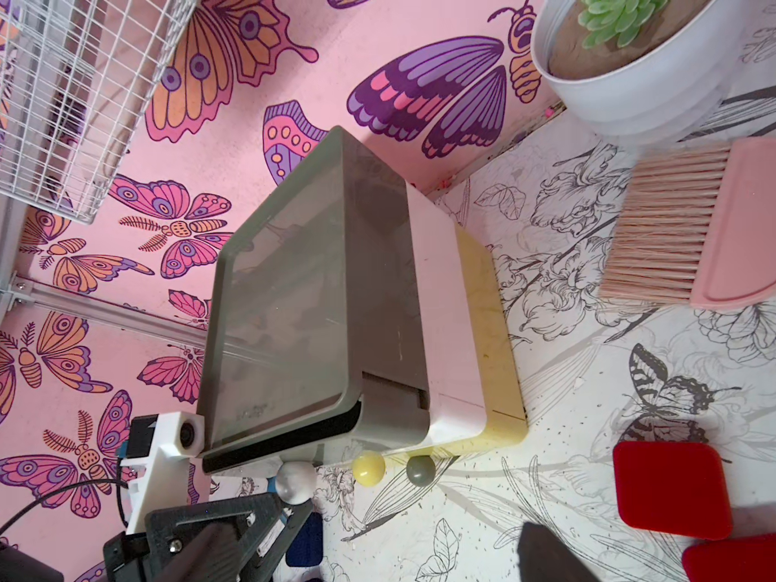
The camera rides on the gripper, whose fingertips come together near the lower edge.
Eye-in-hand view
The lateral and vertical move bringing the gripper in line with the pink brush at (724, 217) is 25 cm right and 3 cm up.
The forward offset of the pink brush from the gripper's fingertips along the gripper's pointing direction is 22 cm.
